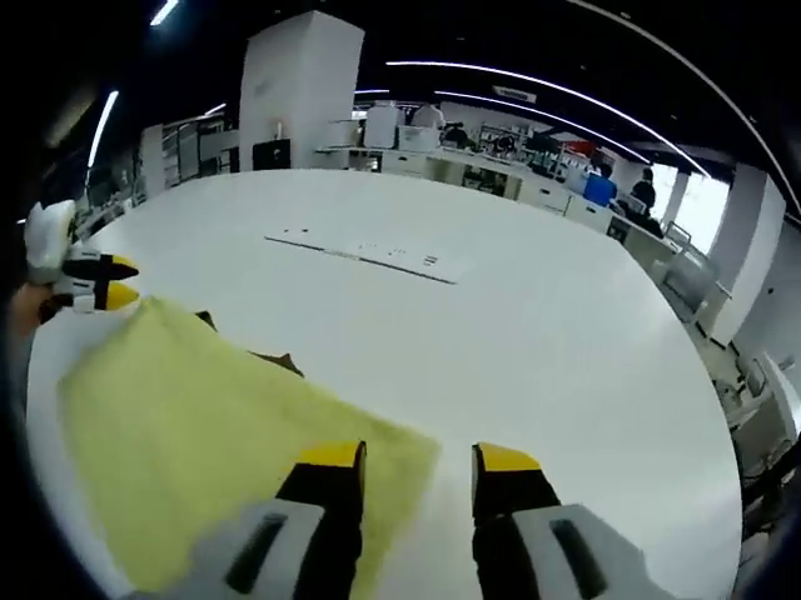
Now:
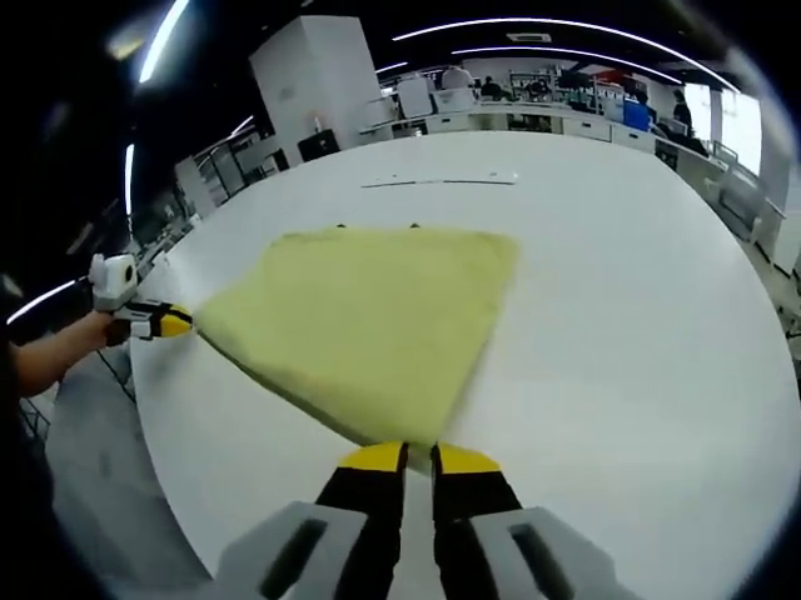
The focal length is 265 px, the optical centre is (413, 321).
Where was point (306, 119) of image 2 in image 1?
[269, 122]
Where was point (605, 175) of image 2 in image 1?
[570, 280]
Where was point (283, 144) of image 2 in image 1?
[241, 142]
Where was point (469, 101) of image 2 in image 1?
[433, 144]
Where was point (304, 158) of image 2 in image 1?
[254, 164]
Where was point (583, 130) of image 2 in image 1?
[540, 197]
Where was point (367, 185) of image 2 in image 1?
[273, 236]
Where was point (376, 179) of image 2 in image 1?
[287, 229]
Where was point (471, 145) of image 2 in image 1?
[416, 202]
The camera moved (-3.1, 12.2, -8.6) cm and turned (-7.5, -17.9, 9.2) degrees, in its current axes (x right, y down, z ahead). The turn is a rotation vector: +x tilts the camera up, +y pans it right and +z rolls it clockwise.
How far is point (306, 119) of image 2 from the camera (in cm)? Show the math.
Same point in image 1: (269, 122)
Lens distortion: too large to triangulate
Depth ≈ 199.1 cm
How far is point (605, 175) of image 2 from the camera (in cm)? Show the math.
Same point in image 1: (570, 280)
Lens distortion: too large to triangulate
Depth ≈ 34.5 cm
